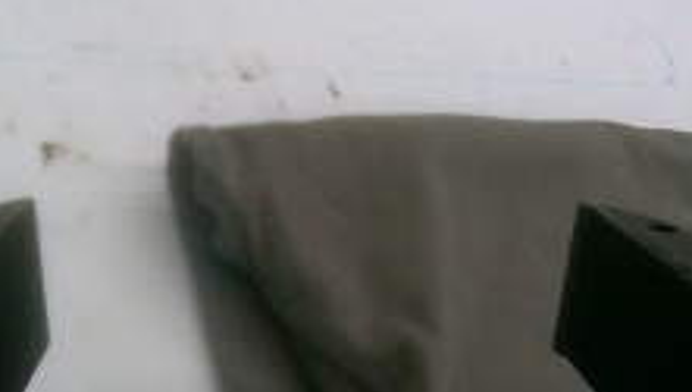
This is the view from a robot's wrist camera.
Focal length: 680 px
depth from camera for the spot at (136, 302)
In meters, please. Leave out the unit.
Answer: 0.159
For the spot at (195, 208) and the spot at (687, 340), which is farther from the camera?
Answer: spot at (195, 208)
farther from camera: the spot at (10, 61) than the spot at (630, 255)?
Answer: yes
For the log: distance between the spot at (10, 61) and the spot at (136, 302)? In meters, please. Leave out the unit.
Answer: 0.093
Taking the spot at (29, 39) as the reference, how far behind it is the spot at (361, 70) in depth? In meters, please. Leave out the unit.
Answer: 0.054
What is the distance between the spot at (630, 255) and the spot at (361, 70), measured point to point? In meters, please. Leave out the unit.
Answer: 0.177
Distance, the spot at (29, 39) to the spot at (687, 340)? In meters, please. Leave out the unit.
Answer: 0.196
